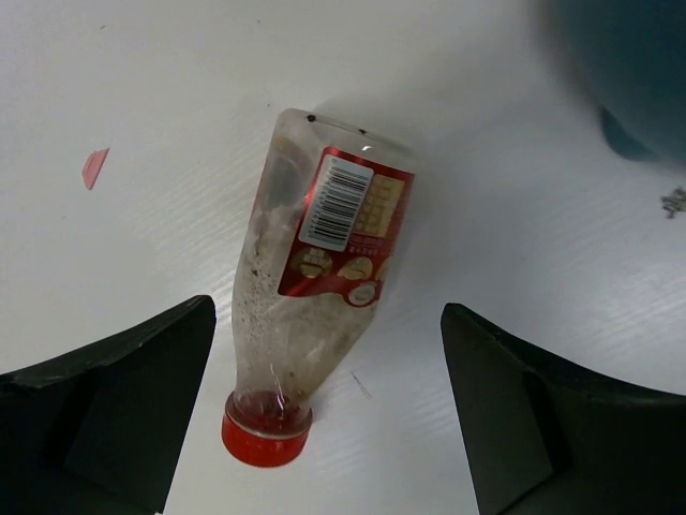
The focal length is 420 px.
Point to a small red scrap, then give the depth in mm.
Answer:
[94, 165], 204 mm

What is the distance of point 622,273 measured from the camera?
191mm

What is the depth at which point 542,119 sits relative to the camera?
7.24 inches

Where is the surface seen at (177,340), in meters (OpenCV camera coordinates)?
(-0.047, 0.022, 0.119)

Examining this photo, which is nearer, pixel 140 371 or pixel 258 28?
pixel 140 371

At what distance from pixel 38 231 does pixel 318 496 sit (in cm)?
20.0

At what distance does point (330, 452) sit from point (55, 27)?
24.6cm

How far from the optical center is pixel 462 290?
199 mm

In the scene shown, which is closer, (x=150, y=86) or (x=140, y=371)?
(x=140, y=371)

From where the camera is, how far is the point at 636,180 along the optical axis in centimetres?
18.5

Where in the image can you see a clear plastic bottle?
[323,269]

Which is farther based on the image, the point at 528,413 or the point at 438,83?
the point at 438,83

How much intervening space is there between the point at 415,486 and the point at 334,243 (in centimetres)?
14.5

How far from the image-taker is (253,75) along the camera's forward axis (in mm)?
191

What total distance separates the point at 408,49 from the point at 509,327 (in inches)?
5.32

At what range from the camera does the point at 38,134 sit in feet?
0.671

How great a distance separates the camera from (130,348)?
0.315 feet

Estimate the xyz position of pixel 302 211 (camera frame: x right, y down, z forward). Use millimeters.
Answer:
(-14, -17, 149)

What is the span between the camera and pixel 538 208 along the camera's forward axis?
7.48 inches
